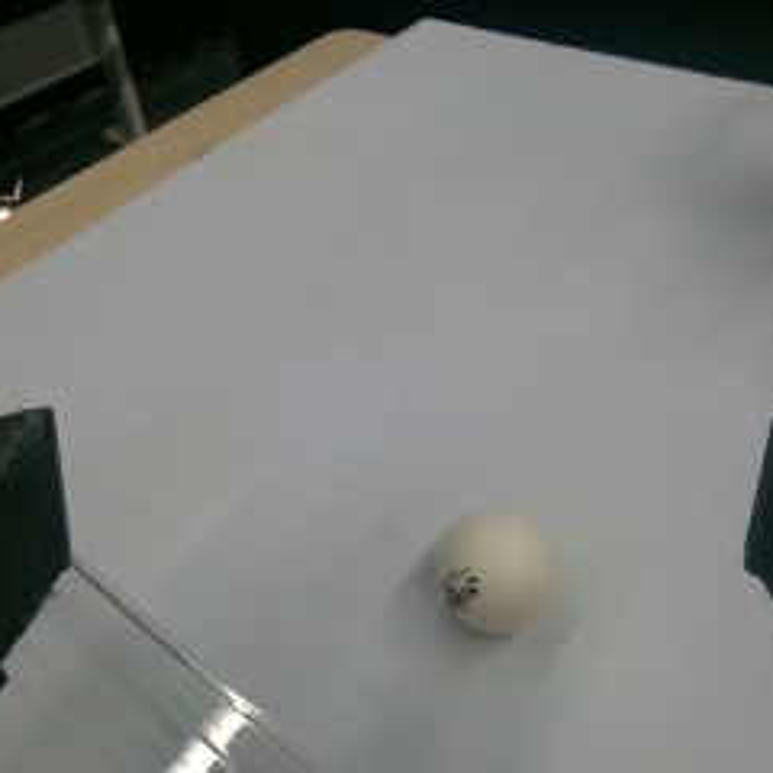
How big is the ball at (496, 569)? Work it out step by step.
True size ≈ 3.8 cm
Endpoints: (471, 517), (525, 626)
Size in pixels = √((525 - 471)² + (626 - 517)²) = 122 px
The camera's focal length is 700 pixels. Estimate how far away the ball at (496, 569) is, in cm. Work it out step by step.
Depth = focal length × true size / size in pixels = 700 × 3.8 / 122 = 21.8 cm
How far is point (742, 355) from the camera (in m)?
0.325
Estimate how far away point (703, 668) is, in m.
0.230
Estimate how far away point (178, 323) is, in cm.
37.2
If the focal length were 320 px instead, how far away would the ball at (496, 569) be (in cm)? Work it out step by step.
Depth = focal length × true size / size in pixels = 320 × 3.8 / 122 = 10.0 cm
